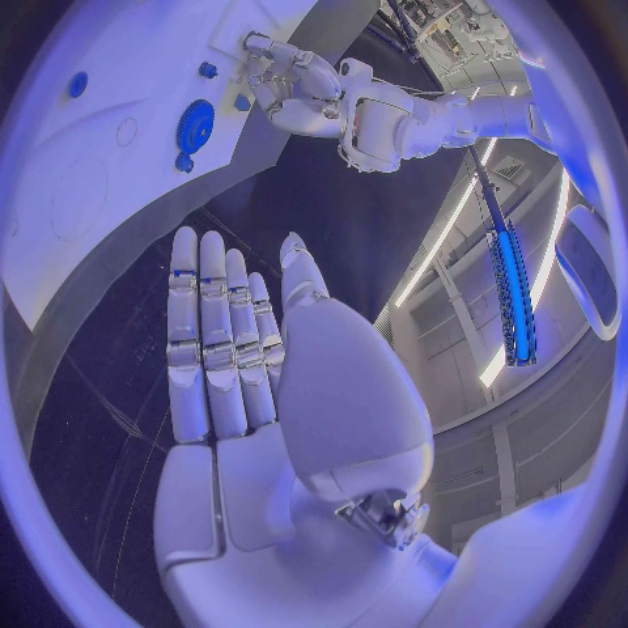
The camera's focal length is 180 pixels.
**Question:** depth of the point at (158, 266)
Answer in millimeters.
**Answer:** 591 mm.

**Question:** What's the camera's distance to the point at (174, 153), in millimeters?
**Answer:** 153 mm.

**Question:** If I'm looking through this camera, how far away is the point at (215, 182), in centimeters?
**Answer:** 31.7 cm.

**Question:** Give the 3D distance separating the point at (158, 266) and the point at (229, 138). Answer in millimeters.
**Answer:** 610 mm.

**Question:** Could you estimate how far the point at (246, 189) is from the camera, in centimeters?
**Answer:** 87.5 cm.

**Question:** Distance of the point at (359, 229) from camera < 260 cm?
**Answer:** Yes.

